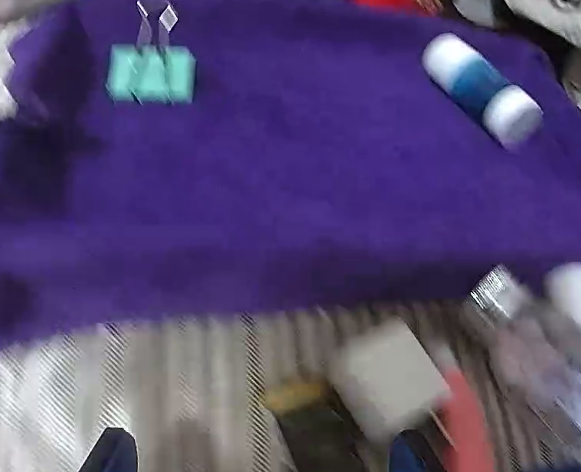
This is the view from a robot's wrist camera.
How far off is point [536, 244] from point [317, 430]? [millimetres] 112 millimetres
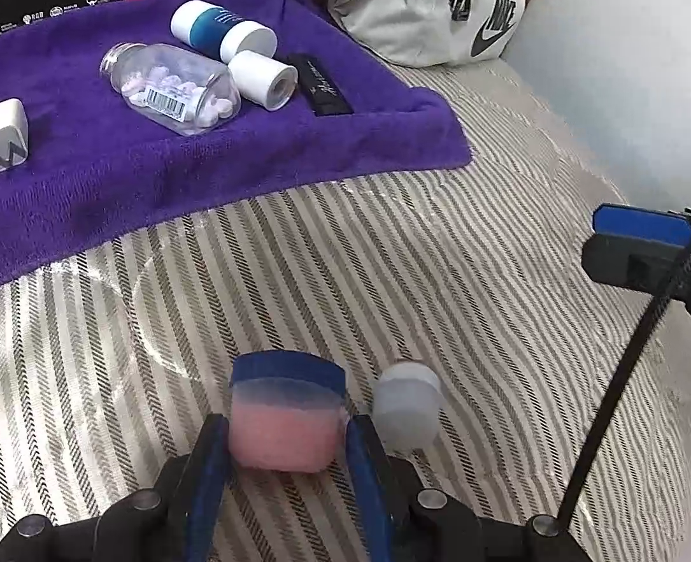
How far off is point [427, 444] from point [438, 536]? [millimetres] 69 millimetres
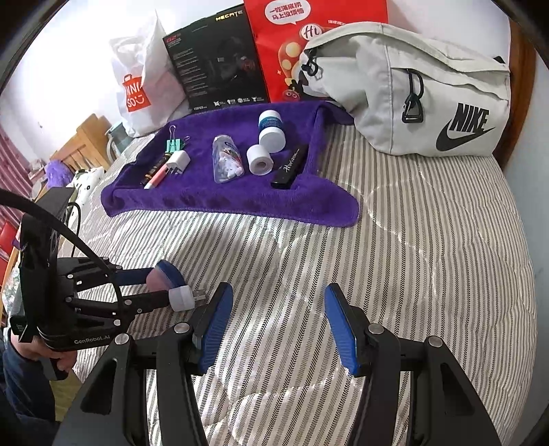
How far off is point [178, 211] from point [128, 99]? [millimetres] 391 millimetres
